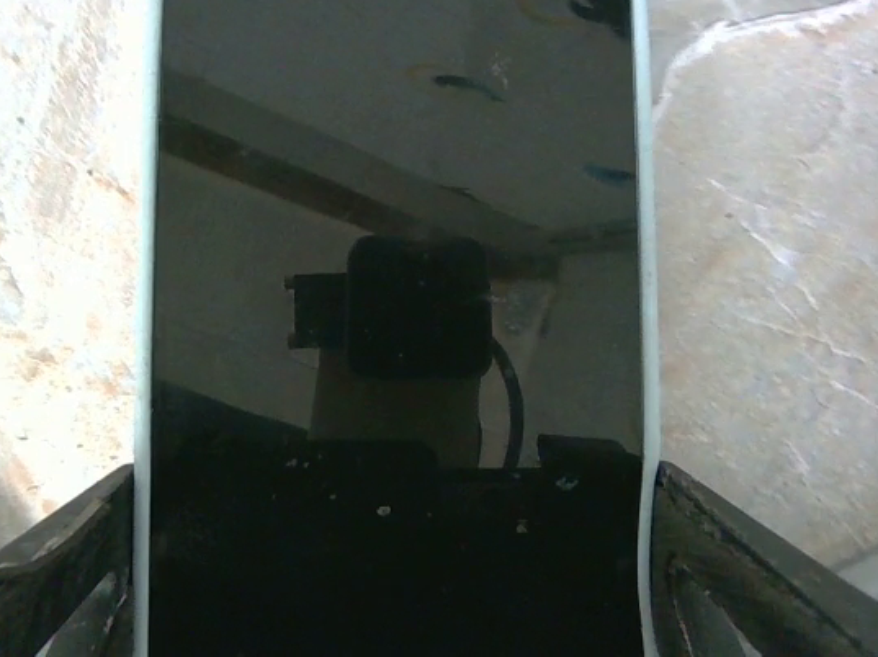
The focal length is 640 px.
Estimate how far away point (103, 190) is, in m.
0.129
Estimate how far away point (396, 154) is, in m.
0.091
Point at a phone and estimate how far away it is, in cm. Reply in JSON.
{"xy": [398, 460], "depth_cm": 8.7}
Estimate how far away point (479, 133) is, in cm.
9.1
